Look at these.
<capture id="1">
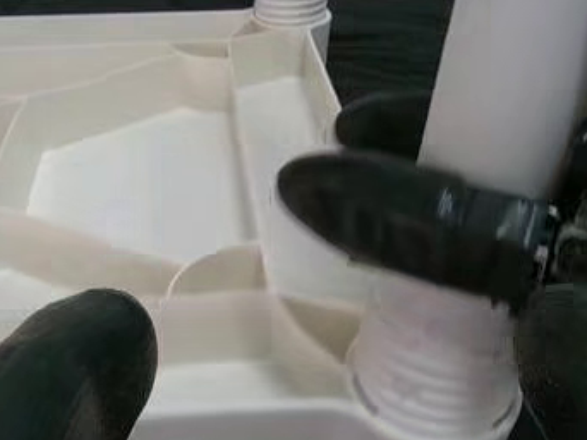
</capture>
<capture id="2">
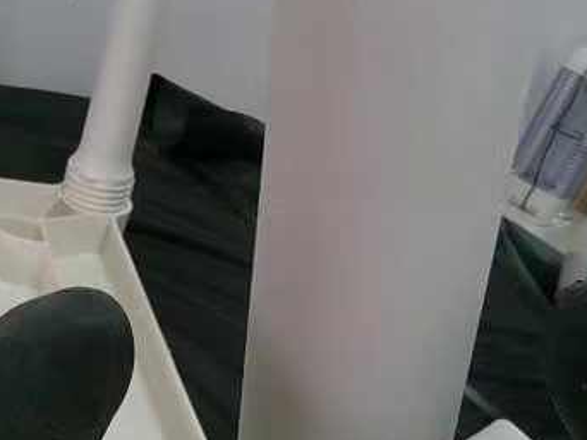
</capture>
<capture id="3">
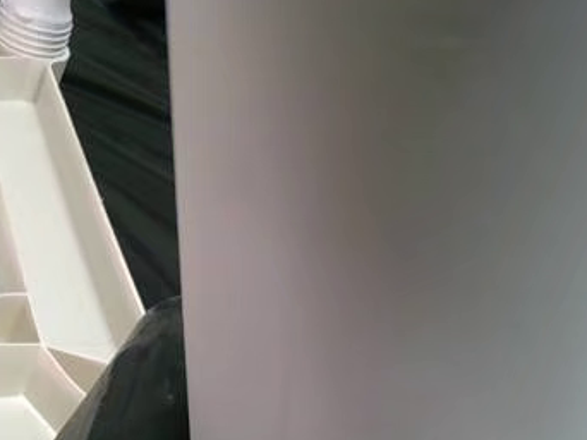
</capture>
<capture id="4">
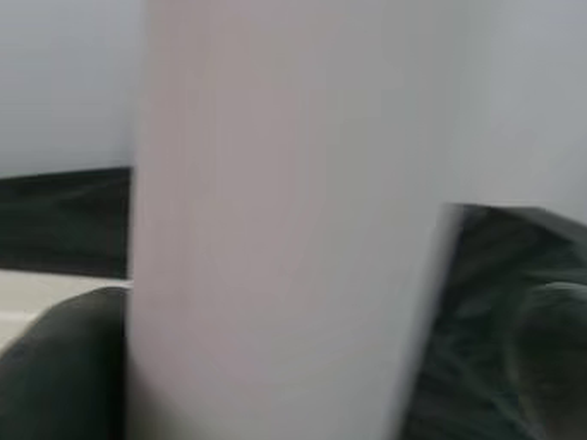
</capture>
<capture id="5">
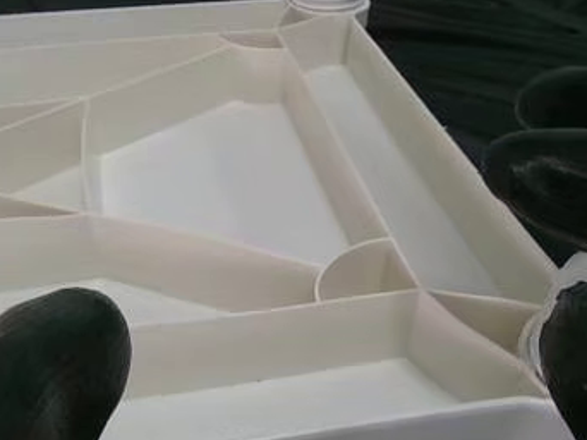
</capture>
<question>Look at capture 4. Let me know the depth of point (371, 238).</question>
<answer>7.0 cm</answer>
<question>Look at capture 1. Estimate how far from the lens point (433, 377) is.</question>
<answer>18.2 cm</answer>
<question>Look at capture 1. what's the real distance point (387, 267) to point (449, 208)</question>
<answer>1.9 cm</answer>
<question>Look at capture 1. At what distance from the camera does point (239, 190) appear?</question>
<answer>30.3 cm</answer>
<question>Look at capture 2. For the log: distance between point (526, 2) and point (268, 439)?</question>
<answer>6.8 cm</answer>
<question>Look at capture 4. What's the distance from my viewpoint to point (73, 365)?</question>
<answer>7.4 cm</answer>
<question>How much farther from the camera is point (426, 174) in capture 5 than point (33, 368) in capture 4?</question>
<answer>25.4 cm</answer>
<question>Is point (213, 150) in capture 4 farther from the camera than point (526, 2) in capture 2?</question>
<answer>no</answer>
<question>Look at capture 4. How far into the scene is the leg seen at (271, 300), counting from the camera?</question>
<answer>6.8 cm</answer>
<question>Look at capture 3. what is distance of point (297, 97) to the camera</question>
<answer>5.1 cm</answer>
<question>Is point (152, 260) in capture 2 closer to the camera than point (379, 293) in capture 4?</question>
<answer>no</answer>
